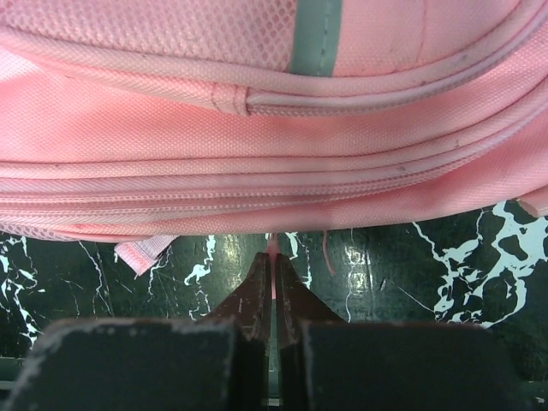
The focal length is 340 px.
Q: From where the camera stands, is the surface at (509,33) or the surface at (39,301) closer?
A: surface at (509,33)
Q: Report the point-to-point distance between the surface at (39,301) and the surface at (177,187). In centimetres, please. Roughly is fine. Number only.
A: 24
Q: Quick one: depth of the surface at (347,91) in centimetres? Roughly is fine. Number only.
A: 8
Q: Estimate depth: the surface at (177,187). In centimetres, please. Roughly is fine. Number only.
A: 10
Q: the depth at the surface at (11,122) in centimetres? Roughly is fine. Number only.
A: 9
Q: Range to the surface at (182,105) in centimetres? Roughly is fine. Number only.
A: 9
